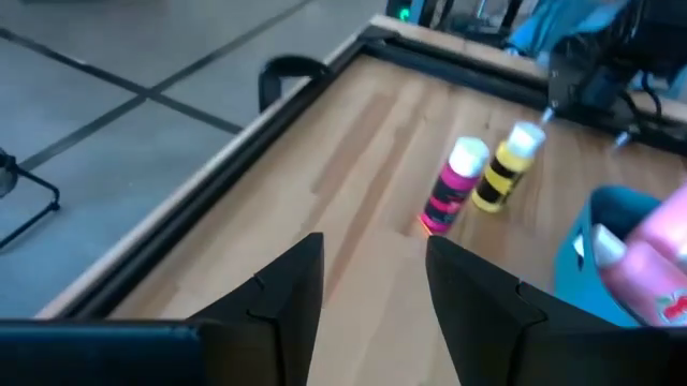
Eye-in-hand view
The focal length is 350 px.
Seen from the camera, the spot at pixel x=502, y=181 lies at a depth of 342 mm.
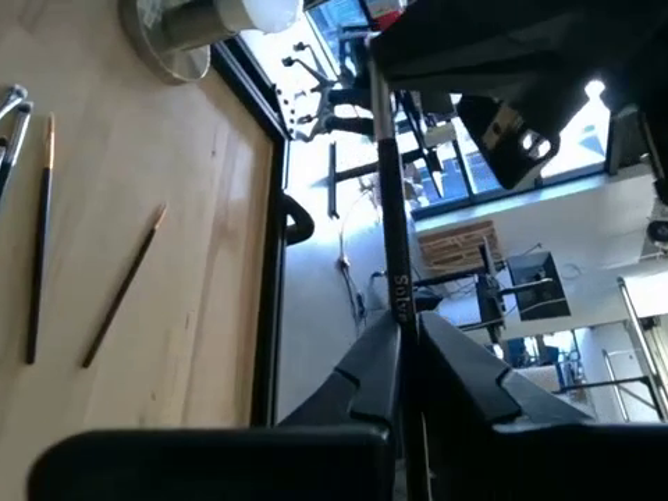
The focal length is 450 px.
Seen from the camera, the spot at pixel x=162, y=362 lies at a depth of 373 mm.
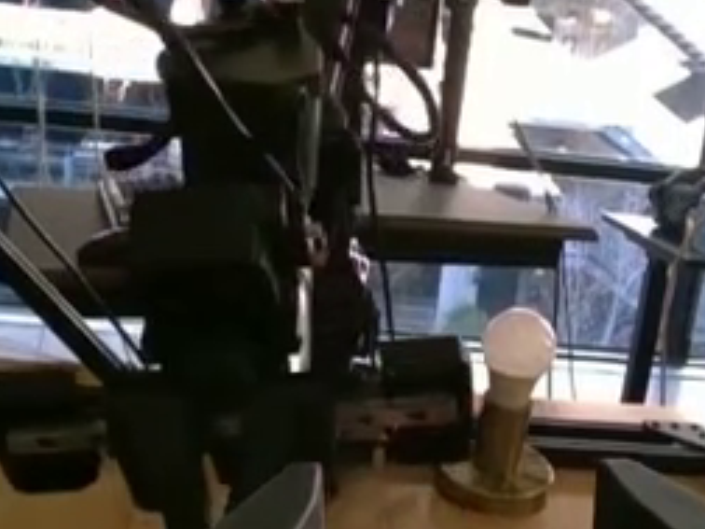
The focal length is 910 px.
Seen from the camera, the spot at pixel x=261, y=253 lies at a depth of 311 mm.
